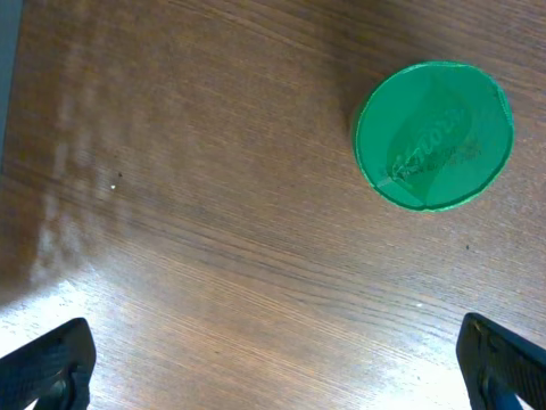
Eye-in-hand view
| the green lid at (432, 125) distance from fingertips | 0.114m |
